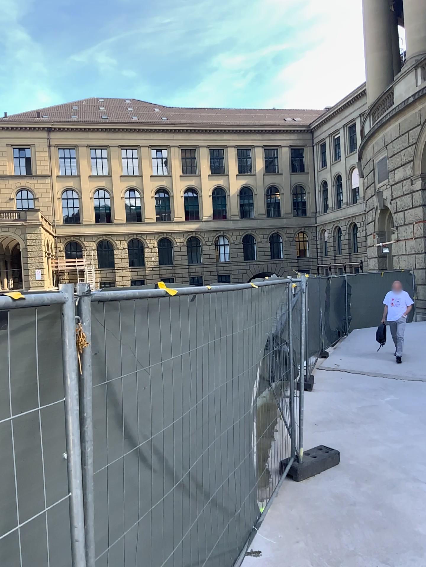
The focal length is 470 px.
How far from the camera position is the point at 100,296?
5.49ft

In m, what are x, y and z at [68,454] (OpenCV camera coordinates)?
(-0.45, 0.55, 1.47)

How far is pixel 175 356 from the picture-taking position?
2453 mm

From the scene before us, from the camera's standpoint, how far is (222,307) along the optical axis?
116 inches

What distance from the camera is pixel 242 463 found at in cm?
370

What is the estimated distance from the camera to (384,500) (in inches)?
159

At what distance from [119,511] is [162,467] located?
62 cm

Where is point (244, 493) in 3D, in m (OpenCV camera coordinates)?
(0.24, 1.65, 3.59)

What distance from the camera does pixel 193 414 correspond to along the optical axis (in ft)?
9.98

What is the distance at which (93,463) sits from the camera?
6.39ft

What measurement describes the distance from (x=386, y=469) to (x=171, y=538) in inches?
111

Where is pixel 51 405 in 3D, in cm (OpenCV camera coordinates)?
(-54, 43, 159)

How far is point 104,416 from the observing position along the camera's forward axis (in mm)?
2006

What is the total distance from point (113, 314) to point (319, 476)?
3.53 meters

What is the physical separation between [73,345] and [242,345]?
2431 millimetres

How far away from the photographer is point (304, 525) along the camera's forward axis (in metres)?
3.71

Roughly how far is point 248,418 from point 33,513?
8.38 ft
